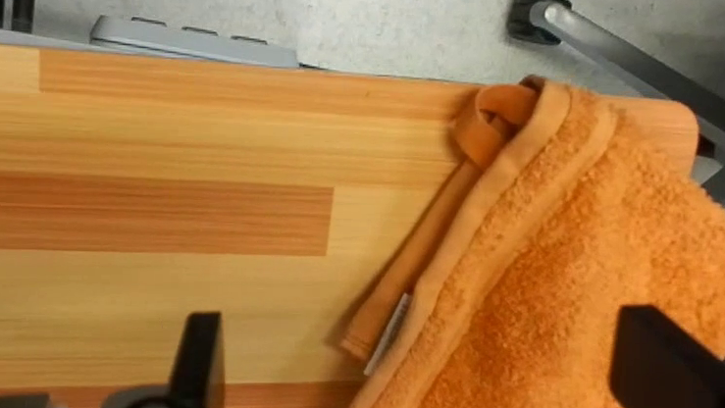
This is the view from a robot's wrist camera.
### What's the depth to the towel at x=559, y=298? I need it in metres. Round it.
about 0.32 metres

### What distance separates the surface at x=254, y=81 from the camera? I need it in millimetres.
about 282 millimetres

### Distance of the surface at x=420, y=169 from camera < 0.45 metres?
yep

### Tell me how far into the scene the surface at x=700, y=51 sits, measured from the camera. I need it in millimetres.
about 998 millimetres

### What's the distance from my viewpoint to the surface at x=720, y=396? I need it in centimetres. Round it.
about 12 centimetres

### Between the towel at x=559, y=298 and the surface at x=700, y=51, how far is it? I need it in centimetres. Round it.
about 80 centimetres

